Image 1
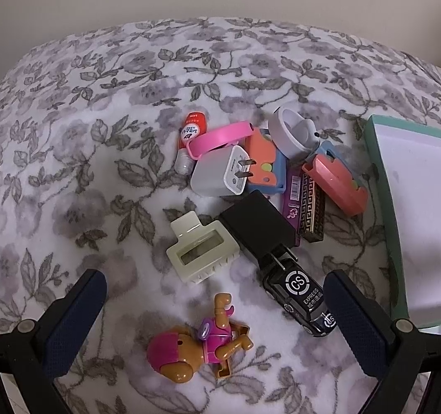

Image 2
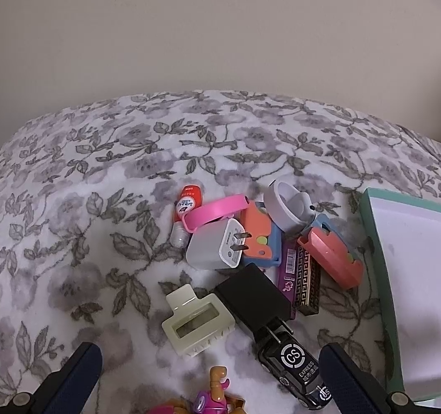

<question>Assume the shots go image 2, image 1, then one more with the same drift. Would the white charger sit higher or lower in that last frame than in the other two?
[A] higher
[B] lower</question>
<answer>[A] higher</answer>
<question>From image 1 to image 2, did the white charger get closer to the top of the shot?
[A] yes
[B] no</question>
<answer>[B] no</answer>
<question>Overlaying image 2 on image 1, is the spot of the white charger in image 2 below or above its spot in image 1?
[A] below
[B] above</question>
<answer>[A] below</answer>
